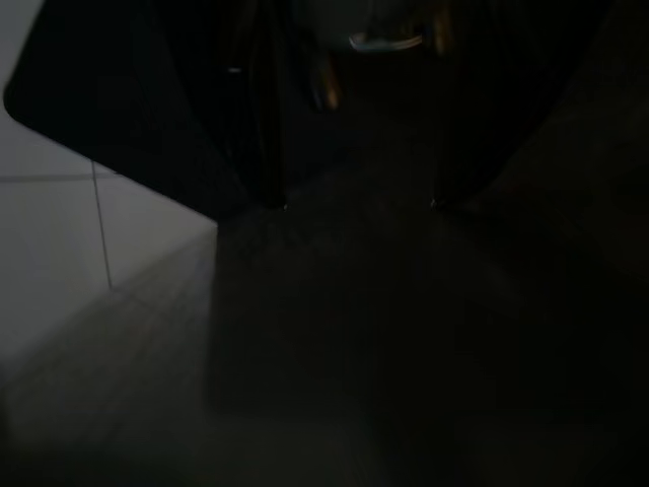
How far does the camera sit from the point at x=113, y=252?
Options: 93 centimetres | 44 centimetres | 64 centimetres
64 centimetres
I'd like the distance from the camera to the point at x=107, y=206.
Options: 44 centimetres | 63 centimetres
63 centimetres
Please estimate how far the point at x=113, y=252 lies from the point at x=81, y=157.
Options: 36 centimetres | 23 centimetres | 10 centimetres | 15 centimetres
15 centimetres
